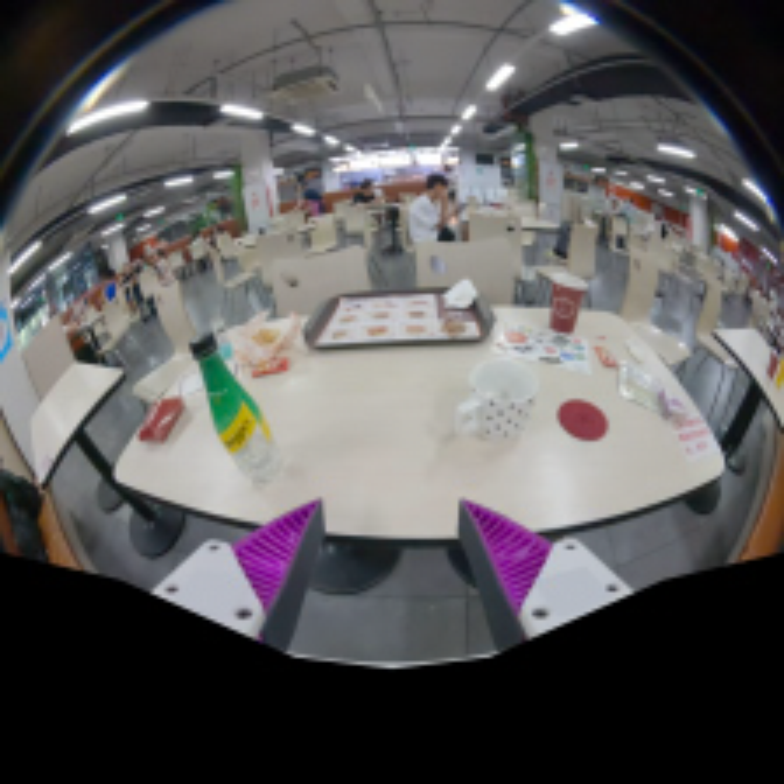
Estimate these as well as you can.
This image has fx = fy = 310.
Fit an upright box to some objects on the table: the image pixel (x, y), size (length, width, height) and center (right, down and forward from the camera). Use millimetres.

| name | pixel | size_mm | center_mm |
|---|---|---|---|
| white polka dot mug | [502, 404] | [110, 84, 81] | [144, 16, 403] |

